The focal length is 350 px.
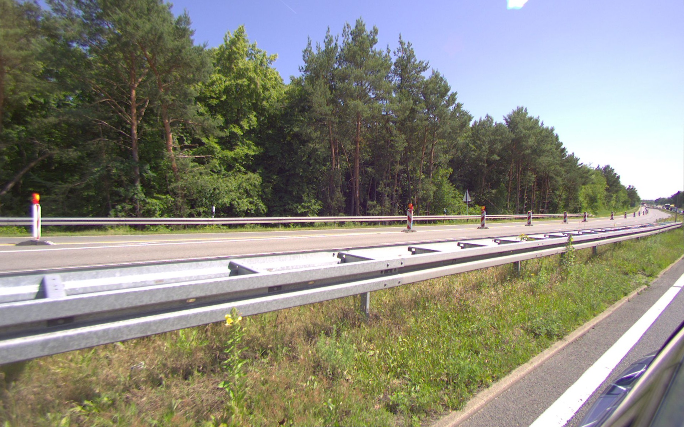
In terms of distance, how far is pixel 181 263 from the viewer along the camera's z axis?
714 cm

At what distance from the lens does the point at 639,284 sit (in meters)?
7.16

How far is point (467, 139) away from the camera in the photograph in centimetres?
5274

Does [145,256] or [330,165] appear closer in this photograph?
[145,256]

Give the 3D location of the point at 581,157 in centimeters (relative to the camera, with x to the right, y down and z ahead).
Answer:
(5016, -1032, 7267)

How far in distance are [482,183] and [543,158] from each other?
850 centimetres

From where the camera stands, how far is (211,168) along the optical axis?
25718 mm

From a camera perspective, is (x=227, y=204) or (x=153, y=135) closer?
(x=227, y=204)

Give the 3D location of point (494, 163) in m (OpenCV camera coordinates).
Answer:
(22.63, -6.41, 51.04)

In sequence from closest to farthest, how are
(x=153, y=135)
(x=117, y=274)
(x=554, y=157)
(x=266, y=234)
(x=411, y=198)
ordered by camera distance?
(x=117, y=274) < (x=266, y=234) < (x=153, y=135) < (x=411, y=198) < (x=554, y=157)

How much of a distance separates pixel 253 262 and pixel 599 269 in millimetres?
7368

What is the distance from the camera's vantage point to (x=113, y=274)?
5.83 meters

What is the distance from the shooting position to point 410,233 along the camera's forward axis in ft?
56.0

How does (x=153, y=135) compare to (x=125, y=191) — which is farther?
(x=153, y=135)

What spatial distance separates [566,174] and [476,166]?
2585cm

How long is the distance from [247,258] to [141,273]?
2.37 m

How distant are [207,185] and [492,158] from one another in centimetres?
3635

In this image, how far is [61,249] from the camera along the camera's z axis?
368 inches

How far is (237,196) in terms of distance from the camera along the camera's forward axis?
2528 centimetres

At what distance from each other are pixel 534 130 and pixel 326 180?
32271 mm

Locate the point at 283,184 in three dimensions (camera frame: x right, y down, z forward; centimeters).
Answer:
(-439, -194, 2897)

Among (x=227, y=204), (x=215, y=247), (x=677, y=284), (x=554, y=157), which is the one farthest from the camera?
(x=554, y=157)

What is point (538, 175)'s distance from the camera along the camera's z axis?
2333 inches
